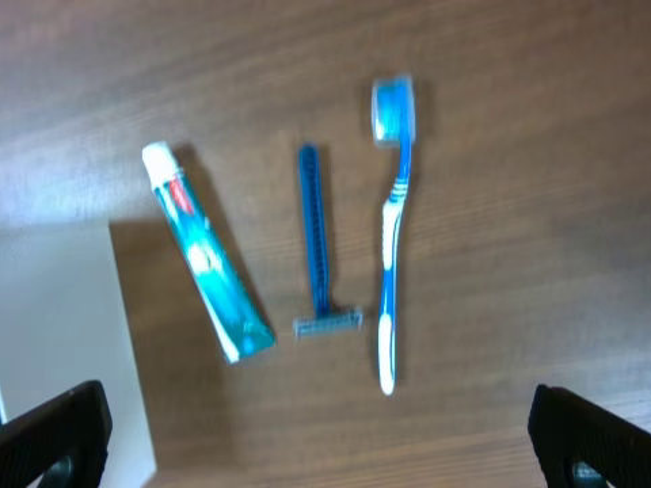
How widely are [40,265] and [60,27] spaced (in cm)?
16.4

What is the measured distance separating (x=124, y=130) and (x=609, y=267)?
12.34 inches

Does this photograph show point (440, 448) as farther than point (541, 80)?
Yes

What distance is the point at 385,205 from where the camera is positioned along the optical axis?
0.262m

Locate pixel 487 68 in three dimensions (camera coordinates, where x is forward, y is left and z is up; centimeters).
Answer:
(24.9, -9.3, 10.0)

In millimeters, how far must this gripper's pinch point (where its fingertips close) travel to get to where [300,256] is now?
189

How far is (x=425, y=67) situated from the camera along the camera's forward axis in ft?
0.835

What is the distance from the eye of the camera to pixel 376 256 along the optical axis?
27.3 cm

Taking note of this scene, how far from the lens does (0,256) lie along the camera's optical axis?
21.9 cm

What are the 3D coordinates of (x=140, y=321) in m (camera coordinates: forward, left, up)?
(0.307, 0.129, -0.054)

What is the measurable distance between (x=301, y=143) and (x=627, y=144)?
0.609 feet

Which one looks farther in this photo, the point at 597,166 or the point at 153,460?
the point at 153,460

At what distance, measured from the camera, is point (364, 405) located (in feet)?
0.939

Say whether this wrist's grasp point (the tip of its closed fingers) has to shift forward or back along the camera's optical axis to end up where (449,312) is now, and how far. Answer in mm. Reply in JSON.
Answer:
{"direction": "forward", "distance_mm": 174}

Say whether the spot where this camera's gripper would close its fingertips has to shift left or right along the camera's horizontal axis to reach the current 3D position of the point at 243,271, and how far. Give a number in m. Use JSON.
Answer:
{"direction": "left", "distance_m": 0.055}

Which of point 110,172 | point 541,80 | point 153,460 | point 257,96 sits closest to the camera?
point 541,80

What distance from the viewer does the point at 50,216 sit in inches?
12.22

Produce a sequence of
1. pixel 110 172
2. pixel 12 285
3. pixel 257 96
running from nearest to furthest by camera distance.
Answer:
pixel 12 285 < pixel 257 96 < pixel 110 172

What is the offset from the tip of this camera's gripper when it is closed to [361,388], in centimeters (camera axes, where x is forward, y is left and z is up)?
(19.0, -2.2, -5.9)

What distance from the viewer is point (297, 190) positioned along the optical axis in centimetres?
27.6

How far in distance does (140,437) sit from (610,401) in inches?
12.10

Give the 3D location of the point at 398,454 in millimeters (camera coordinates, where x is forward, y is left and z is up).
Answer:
(286, -48, -138)

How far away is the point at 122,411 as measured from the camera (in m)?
0.293

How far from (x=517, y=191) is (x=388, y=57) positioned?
10.9 cm

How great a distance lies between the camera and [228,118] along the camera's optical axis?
0.915ft

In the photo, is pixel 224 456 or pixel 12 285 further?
pixel 224 456

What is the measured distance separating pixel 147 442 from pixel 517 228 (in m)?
0.290
